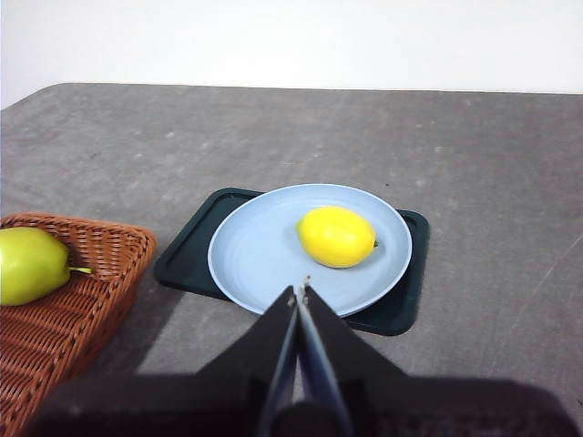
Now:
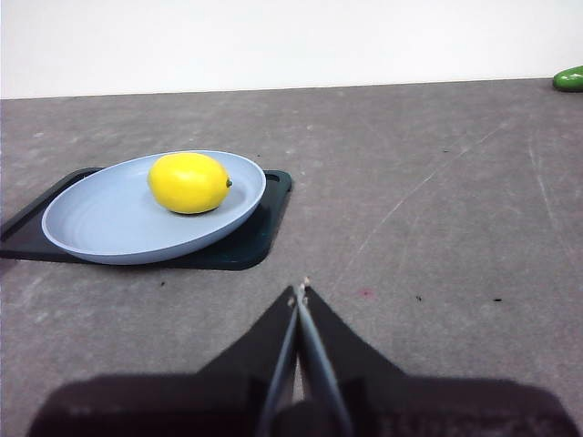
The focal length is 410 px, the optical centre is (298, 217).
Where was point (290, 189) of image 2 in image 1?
[427, 237]
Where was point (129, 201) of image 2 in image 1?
[274, 237]
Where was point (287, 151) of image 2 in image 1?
[417, 182]
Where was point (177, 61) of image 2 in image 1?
[295, 58]
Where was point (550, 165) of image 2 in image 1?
out of view
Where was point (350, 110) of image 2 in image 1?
[480, 128]
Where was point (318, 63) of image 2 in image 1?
[445, 66]
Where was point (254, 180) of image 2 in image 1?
[395, 230]
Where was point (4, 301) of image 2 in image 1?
[180, 339]
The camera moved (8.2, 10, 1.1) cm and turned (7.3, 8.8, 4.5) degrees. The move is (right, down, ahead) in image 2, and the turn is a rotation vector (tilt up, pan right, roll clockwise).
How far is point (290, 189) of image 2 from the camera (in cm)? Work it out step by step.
In image 1: (427, 237)
Lens distortion: small
With the camera's turn undone = (427, 237) rotated by (-7.3, -8.8, -4.5) degrees = (365, 281)
Shift in y = 281 - 189 = 92 px
Pixels from centre = 281 - 217 = 64 px
Depth = (focal length * move down - pixels from centre * move ahead) / shift = (410 * 10 - 64 * 1.1) / 92 = (4100 - 70.4) / 92 = 4029.6 / 92 = 43.8 cm
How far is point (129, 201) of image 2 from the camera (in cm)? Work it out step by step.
In image 1: (274, 237)
Lens distortion: small
With the camera's turn undone = (274, 237) rotated by (-7.3, -8.8, -4.5) degrees = (213, 295)
Shift in y = 295 - 201 = 94 px
Pixels from centre = 295 - 217 = 78 px
Depth = (focal length * move down - pixels from centre * move ahead) / shift = (410 * 10 - 78 * 1.1) / 94 = (4100 - 85.8) / 94 = 4014.2 / 94 = 42.7 cm
